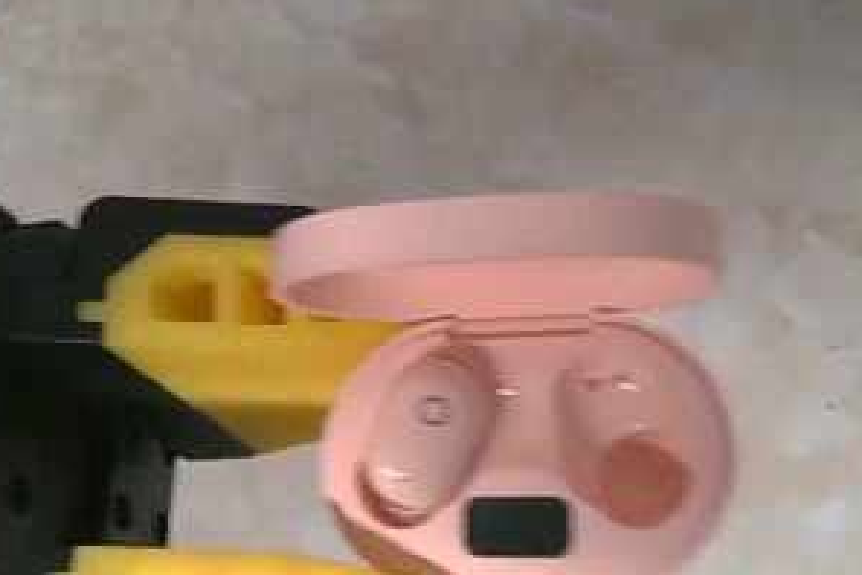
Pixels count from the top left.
**Write the position of the earbud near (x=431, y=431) relative to the camera as x, y, z, in centimeters, using the axes x forward, y left, z up.**
(16.7, -0.1, -1.7)

